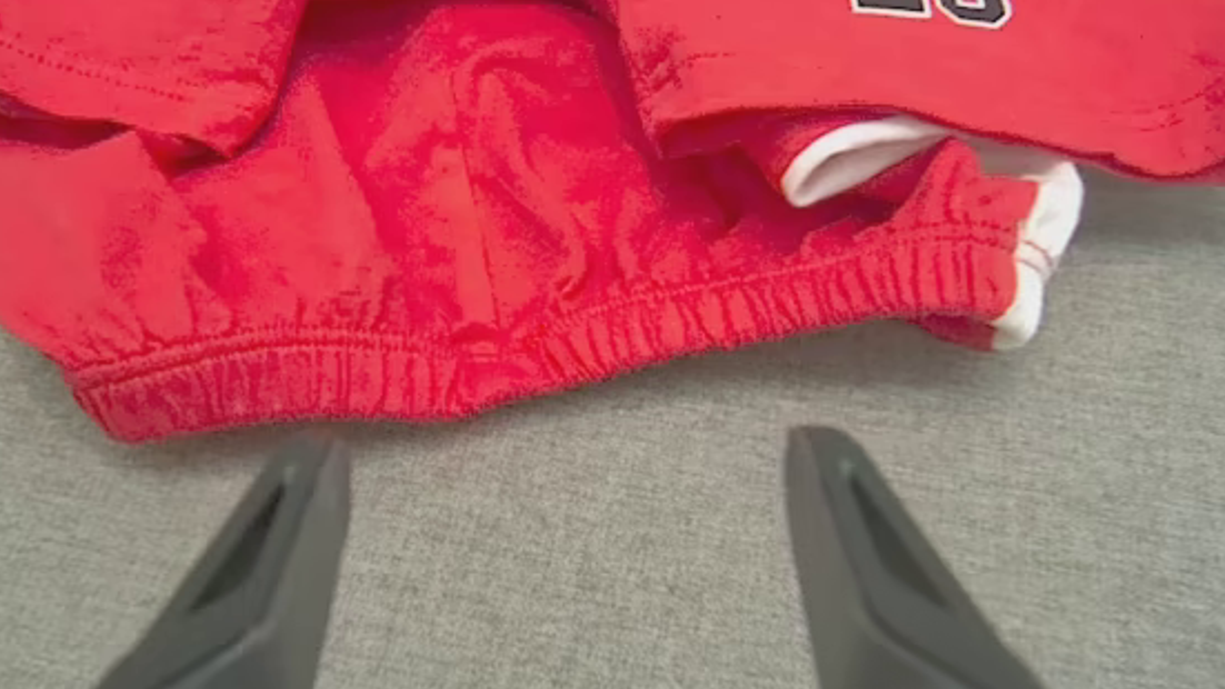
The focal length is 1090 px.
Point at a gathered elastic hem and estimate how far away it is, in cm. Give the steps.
Position in the image: (274, 374)
Edge pixels: (92, 415), (1015, 272)
Size in the image = √((1015 - 92)² + (415 - 272)²) = 934 px
Actual size ≈ 17.4 cm
Depth = focal length · actual size / size in the image = 1090 · 17.4 / 934 = 20.3 cm
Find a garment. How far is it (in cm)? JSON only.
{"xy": [472, 107], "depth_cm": 25.3}
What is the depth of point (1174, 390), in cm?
21.9
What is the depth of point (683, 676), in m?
0.19
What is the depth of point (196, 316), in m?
0.21
